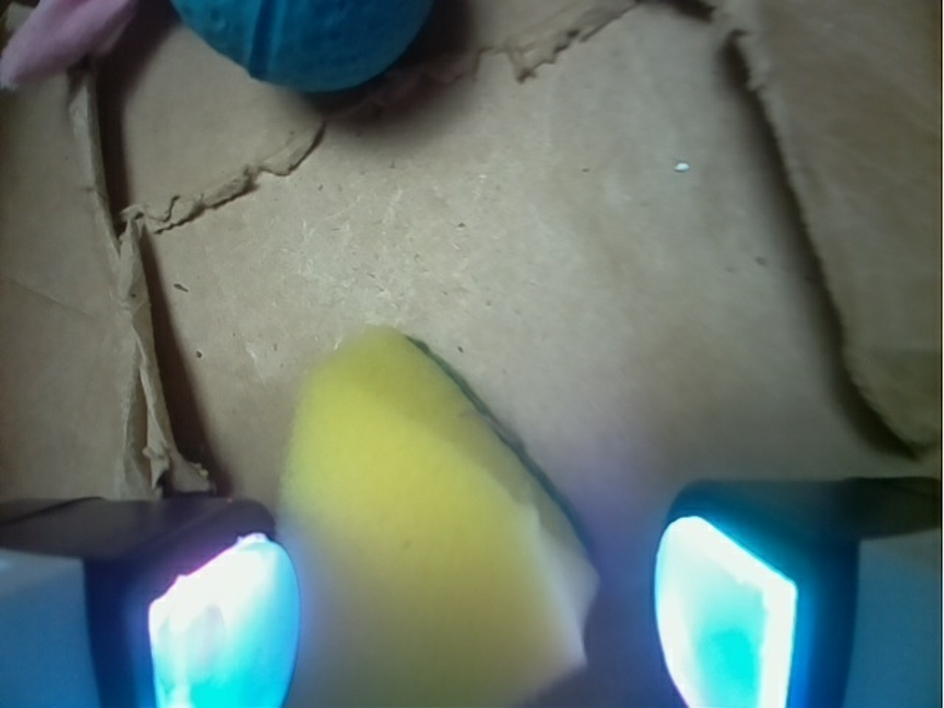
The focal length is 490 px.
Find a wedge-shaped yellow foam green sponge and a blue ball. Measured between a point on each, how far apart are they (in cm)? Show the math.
Wedge-shaped yellow foam green sponge: pixel (447, 574), depth ≈ 7.7 cm
Blue ball: pixel (303, 44), depth ≈ 6.0 cm
Difference in the image plane ≈ 7.6 cm
Depth difference = 7.7 - 6.0 = 1.7 cm
Total distance = √(difference in the image plane² + depth difference²) = √(7.6² + 1.7²) = 7.8 cm
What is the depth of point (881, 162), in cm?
6.3
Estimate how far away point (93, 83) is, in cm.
8.7
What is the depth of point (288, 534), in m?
0.083
